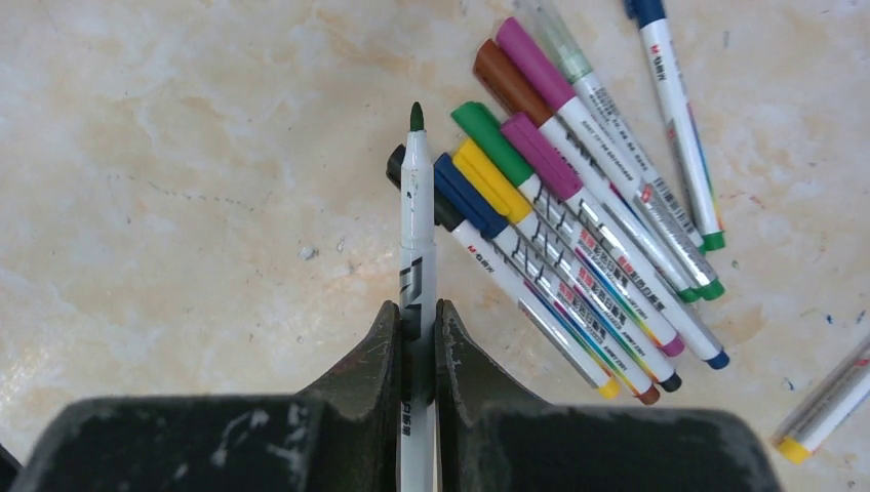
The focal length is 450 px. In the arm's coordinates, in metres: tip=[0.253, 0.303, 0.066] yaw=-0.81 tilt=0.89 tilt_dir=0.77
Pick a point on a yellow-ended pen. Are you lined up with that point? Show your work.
Yellow-ended pen: at (831, 410)
Where the gripper would land if lowered straight down: (425, 296)
Offset right in the image ~ 0.178 m
Offset up in the image ~ -0.048 m
Image right, in the arm's axes = (cos(yaw), sin(yaw)) = (cos(-0.81), sin(-0.81)) = (0.689, -0.724)
Image up, in the arm's axes = (-sin(yaw), cos(yaw)) = (0.724, 0.689)
Move = offset right * image right + offset up * image up = 0.178 * (0.689, -0.724) + (-0.048) * (0.724, 0.689) = (0.088, -0.162) m
Goal = tip + move = (0.253, 0.303) + (0.088, -0.162) = (0.341, 0.141) m
Distance to move = sqrt(0.088**2 + (-0.162)**2) = 0.184 m
Lined up (within 0.02 m)? 0.184 >= 0.02, so no
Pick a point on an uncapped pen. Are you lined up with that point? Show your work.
Uncapped pen: at (417, 226)
Where the gripper would land if lowered straight down: (425, 296)
Offset right in the image ~ -0.002 m
Offset up in the image ~ 0.027 m
Image right, in the arm's axes = (cos(yaw), sin(yaw)) = (cos(-0.81), sin(-0.81)) = (0.689, -0.724)
Image up, in the arm's axes = (-sin(yaw), cos(yaw)) = (0.724, 0.689)
Move = offset right * image right + offset up * image up = -0.002 * (0.689, -0.724) + 0.027 * (0.724, 0.689) = (0.018, 0.020) m
Goal = tip + move = (0.253, 0.303) + (0.018, 0.020) = (0.271, 0.323) m
Distance to move = sqrt(0.018**2 + 0.020**2) = 0.027 m
Lined up (within 0.02 m)? 0.027 >= 0.02, so no
